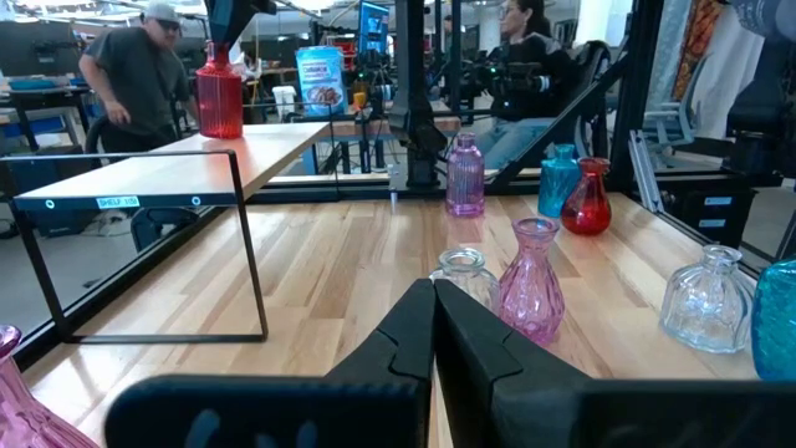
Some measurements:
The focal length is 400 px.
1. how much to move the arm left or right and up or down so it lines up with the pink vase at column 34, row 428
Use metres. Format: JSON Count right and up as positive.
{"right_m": -0.168, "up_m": -0.085}
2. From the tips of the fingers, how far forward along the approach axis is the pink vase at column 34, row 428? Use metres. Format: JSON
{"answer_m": 0.035}
